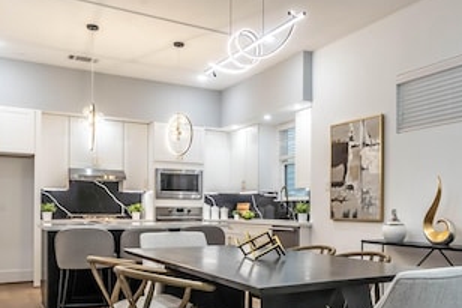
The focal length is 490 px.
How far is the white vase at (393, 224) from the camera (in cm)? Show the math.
Endpoints: (394, 208), (394, 243)
Real size: about 30.4 cm
Size in pixels = 243 - 208 = 35 px
Distance = focal length * real size / size in pixels = 490 * 30.4 / 35 = 425.6 cm
